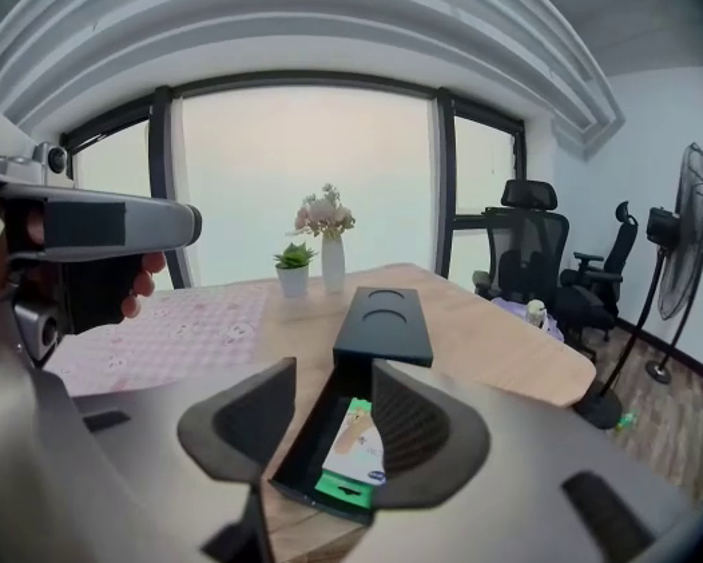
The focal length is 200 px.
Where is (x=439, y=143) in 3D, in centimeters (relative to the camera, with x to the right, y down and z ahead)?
(60.2, -89.6, 111.9)

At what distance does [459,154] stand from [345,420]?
160.9cm

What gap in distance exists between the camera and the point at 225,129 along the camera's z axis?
2.578 ft

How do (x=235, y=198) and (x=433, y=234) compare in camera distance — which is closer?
(x=235, y=198)

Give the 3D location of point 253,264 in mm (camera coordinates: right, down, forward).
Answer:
(-578, -96, 1103)

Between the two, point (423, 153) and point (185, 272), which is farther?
point (423, 153)

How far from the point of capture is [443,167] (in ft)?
3.817

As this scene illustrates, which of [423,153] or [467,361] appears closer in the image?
[467,361]

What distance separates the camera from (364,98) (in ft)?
3.053

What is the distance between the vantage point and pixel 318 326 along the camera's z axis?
48.4 cm

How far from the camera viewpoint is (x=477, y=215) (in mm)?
1389

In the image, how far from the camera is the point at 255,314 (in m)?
0.528

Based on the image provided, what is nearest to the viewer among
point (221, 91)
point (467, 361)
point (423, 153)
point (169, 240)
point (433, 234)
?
point (169, 240)

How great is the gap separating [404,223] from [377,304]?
997 mm

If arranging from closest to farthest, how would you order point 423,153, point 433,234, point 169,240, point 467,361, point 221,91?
1. point 169,240
2. point 467,361
3. point 221,91
4. point 423,153
5. point 433,234

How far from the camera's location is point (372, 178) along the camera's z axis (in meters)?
1.126

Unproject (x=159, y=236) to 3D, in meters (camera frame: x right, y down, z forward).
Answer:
(-0.096, -0.021, 0.074)

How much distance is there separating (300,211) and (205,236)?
78.1 cm

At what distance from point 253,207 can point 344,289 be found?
737 mm

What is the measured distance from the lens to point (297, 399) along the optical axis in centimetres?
29.2

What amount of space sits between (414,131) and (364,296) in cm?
123.5

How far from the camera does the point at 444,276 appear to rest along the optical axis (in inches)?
56.61

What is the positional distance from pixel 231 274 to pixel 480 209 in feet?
6.037
